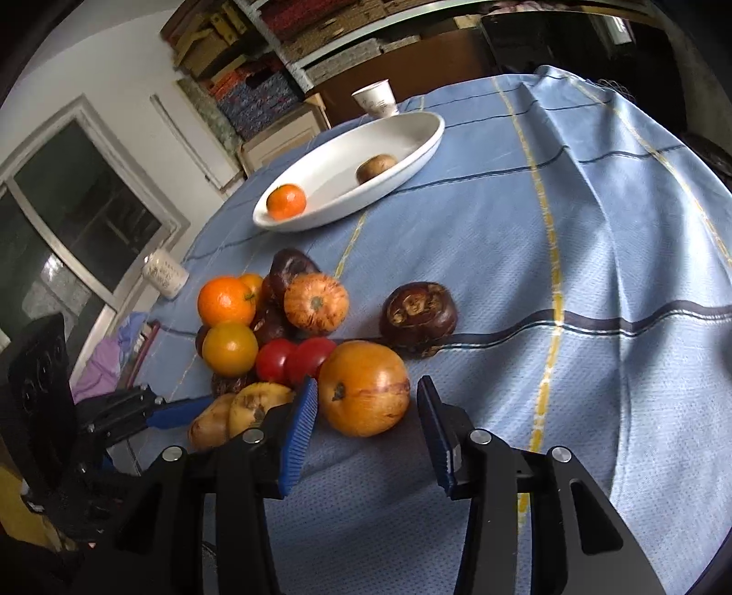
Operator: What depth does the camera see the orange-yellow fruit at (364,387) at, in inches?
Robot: approx. 4.2 inches
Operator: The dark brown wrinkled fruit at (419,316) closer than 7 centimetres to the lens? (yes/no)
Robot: no
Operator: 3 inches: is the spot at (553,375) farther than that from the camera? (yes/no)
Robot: yes
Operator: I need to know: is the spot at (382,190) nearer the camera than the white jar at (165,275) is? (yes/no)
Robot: yes
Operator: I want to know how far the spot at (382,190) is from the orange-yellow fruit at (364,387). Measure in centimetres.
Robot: approx. 18.3 centimetres
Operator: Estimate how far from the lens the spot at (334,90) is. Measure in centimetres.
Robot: approx. 106.9 centimetres
